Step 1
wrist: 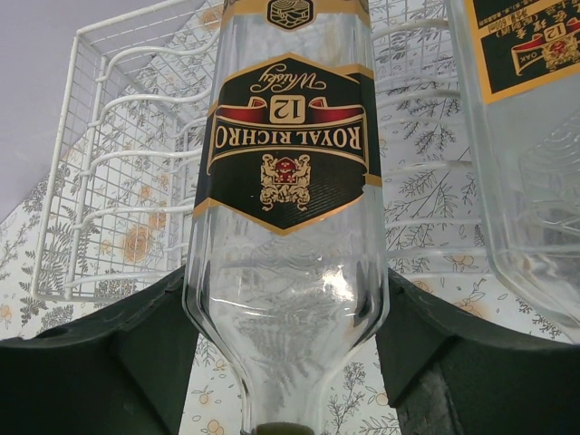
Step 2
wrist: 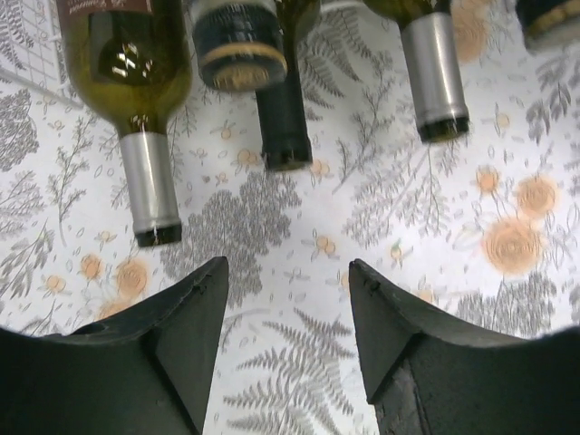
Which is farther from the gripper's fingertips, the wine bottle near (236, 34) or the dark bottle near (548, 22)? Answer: dark bottle
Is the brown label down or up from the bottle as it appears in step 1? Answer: up
